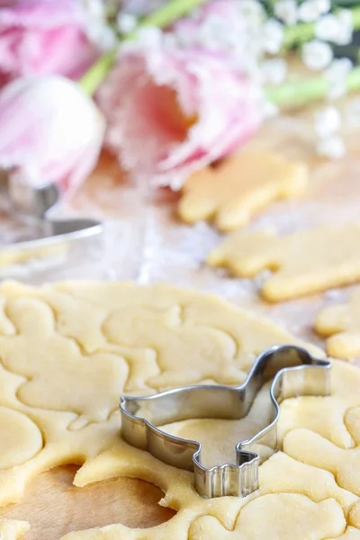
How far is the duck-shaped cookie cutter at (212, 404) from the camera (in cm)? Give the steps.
Edge pixels: (122, 437), (330, 366)
Actual span across the view ~ 8.2 cm
Span in pixels = sqrt((330 - 122)**2 + (437 - 366)**2) = 220 px
Focal length ~ 1820 px
Depth = focal length * actual span / span in pixels = 1820 * 8.2 / 220 = 67.8 cm
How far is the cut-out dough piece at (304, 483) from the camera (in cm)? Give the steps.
Edge pixels: (259, 469), (357, 496)
Actual span across the view ~ 3.7 cm
Span in pixels = sqrt((357 - 259)**2 + (496 - 469)**2) = 102 px
Depth = focal length * actual span / span in pixels = 1820 * 3.7 / 102 = 66.0 cm
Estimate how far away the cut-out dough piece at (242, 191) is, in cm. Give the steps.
Edge pixels: (180, 219), (303, 163)
Actual span across the view ~ 6.2 cm
Span in pixels = sqrt((303 - 180)**2 + (219 - 163)**2) = 135 px
Depth = focal length * actual span / span in pixels = 1820 * 6.2 / 135 = 83.6 cm
